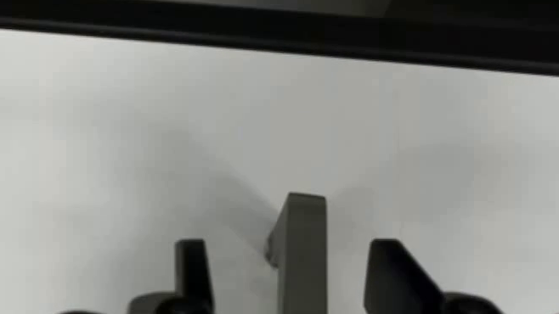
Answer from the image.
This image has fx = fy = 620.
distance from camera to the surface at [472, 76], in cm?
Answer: About 25.2 centimeters from the camera.
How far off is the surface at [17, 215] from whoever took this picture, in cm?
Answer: 19.6 centimeters or so.
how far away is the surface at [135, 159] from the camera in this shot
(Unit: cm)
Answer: I'd estimate 21.3 centimeters.
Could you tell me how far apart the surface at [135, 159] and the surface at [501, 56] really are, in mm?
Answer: About 143 millimeters, straight-line.
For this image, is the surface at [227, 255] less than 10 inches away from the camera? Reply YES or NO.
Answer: YES
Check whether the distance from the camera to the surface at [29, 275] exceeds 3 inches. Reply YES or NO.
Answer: YES
